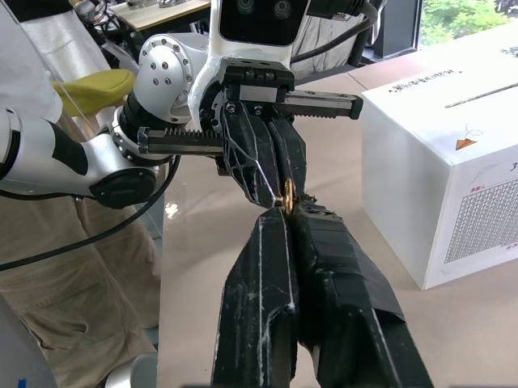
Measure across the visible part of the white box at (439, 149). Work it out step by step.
Actual span ~ 19.1 cm
Edge pixels: (439, 69), (439, 284)
Span in pixels = 284 - 69 = 215 px
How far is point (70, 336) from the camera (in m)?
0.630
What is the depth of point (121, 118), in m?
0.309
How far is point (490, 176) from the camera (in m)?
0.215
